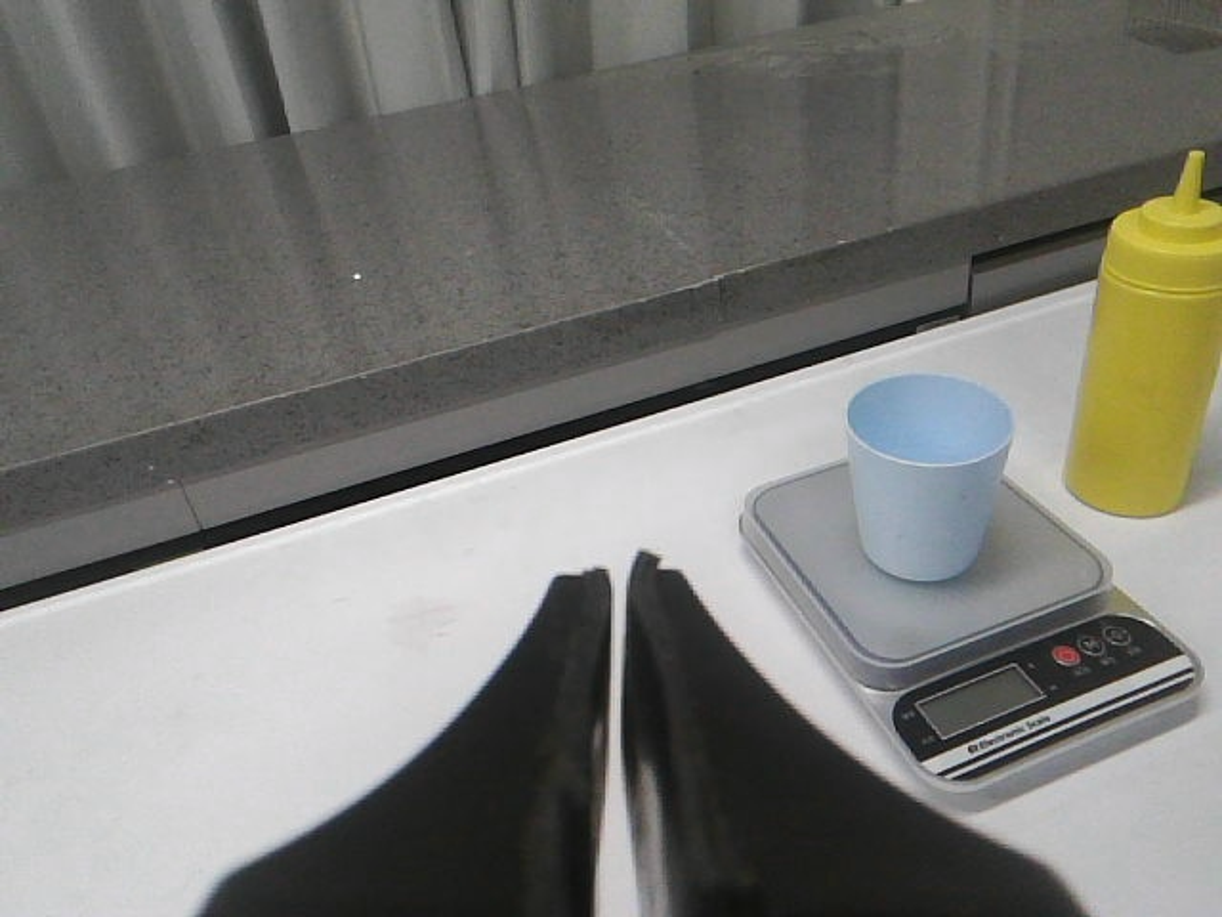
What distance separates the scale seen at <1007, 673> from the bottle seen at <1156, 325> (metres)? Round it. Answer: I'd say 0.19 m.
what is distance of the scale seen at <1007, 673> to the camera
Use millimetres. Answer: Roughly 434 mm.
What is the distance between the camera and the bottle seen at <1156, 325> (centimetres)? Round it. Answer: Looks like 47 cm.
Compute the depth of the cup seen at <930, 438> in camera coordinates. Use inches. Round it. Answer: That's 19 in.
